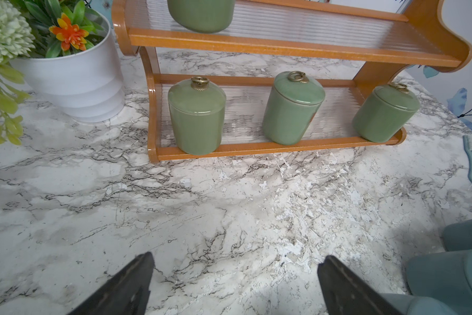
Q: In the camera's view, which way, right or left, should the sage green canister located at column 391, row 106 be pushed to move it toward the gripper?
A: Left
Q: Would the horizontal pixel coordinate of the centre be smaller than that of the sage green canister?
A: Yes
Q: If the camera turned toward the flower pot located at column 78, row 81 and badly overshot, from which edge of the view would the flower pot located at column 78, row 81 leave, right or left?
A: Right
